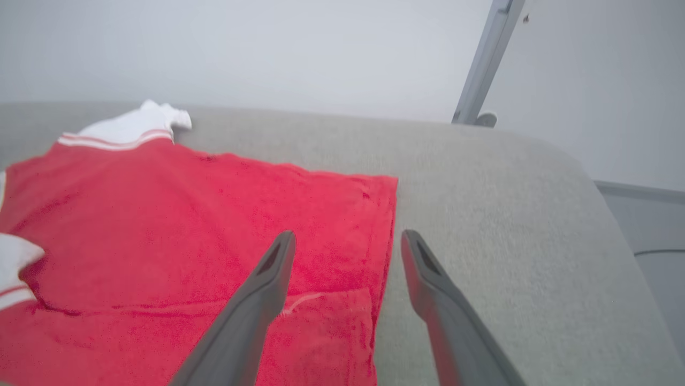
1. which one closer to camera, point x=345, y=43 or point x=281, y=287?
Point x=281, y=287
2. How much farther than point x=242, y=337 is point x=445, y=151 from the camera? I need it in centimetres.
28.8 cm
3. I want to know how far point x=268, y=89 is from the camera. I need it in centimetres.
56.5 cm
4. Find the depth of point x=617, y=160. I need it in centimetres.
68.6 cm
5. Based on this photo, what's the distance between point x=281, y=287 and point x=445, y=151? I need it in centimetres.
32.0 cm
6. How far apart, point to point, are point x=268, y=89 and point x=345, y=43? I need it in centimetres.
19.0 cm
